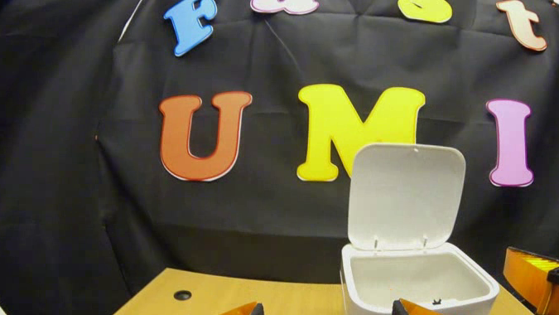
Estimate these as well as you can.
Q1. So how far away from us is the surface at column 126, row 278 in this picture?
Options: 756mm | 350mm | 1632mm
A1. 756mm

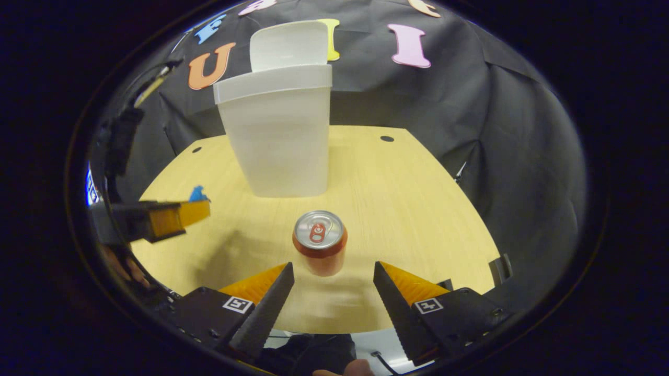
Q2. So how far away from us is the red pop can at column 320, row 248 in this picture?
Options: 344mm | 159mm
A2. 159mm

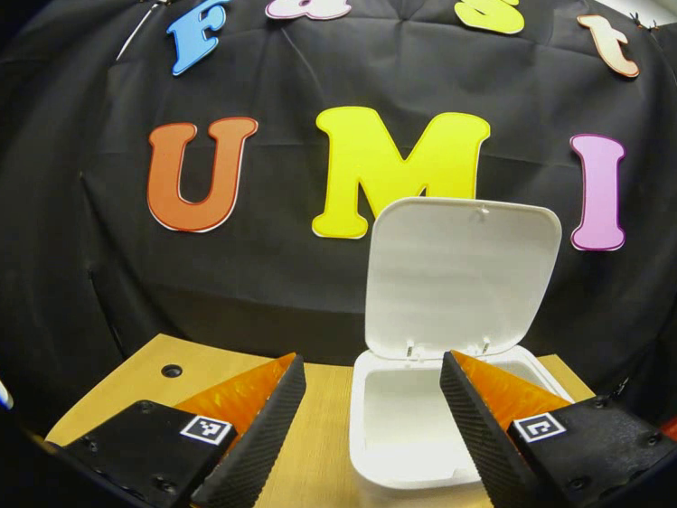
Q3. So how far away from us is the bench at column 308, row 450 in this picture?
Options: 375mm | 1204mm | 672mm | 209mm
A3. 375mm

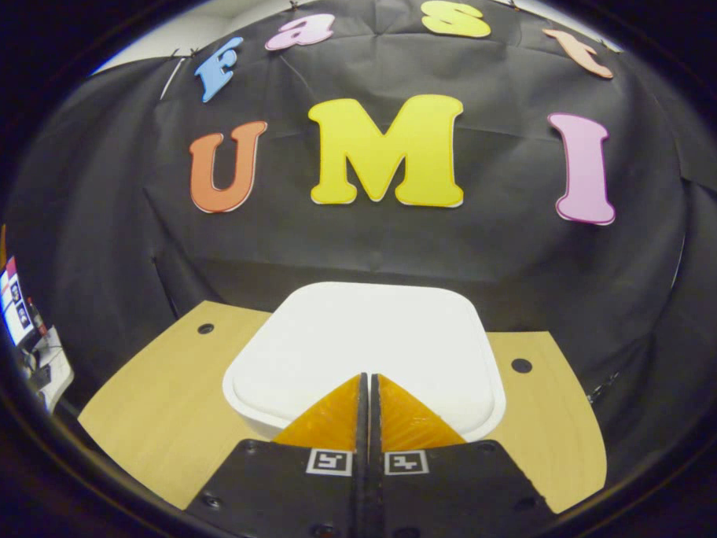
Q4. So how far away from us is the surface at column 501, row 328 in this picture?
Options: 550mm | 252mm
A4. 550mm

